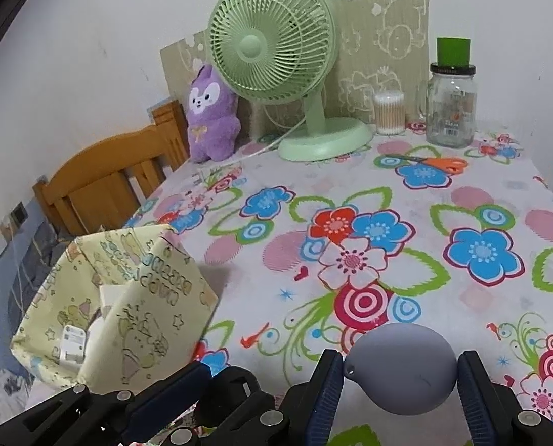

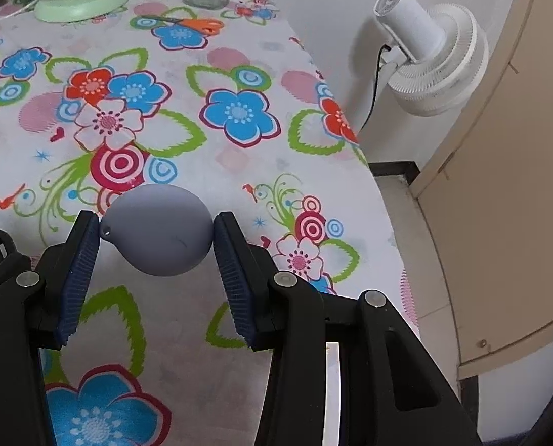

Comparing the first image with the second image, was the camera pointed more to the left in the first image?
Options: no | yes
yes
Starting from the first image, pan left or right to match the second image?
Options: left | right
right
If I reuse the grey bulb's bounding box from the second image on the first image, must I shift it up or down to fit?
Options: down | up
down
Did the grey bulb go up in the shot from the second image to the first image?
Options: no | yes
no
